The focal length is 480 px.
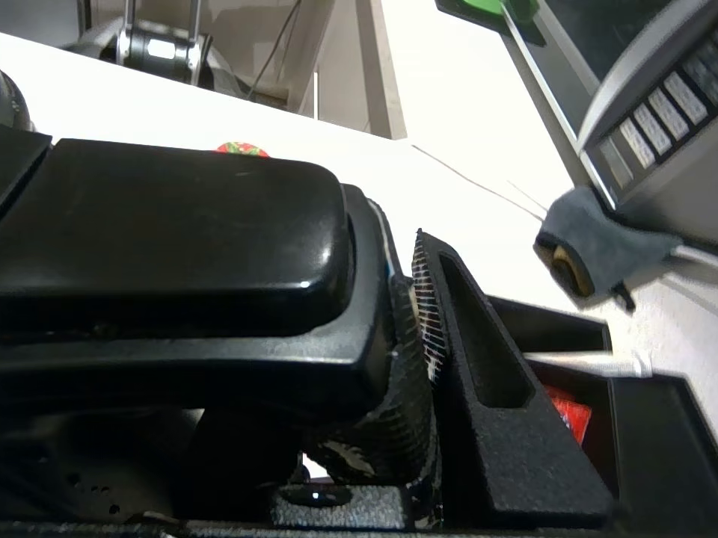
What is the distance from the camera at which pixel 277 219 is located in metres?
0.065

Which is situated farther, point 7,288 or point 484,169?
point 484,169

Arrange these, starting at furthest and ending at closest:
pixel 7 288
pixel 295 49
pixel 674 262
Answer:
pixel 295 49 > pixel 674 262 > pixel 7 288

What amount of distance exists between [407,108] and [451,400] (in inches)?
22.18

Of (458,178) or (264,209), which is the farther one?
(458,178)

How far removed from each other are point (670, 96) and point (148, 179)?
22.99 inches

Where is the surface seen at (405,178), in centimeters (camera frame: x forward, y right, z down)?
(51.5, 4.9, -9.6)

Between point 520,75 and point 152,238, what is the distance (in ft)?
2.635

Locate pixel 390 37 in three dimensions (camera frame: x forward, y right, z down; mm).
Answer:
(688, 43, -328)

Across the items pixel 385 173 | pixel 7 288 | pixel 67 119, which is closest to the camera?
pixel 7 288

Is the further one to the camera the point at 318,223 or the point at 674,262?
the point at 674,262

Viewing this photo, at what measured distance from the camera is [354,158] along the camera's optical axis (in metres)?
0.502

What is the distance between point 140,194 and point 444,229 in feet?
1.439

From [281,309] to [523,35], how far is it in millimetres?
828

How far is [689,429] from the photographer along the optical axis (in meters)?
0.447

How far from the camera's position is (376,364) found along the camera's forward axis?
60 mm

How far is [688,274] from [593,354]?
351mm

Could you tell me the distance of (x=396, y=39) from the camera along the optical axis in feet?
2.268

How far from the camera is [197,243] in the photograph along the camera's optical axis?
0.059 meters

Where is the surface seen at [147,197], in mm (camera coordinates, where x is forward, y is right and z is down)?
(64, -29, -10)

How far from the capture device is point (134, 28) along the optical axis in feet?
3.482

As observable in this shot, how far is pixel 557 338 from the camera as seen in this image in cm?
35.7

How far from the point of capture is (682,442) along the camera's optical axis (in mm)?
435
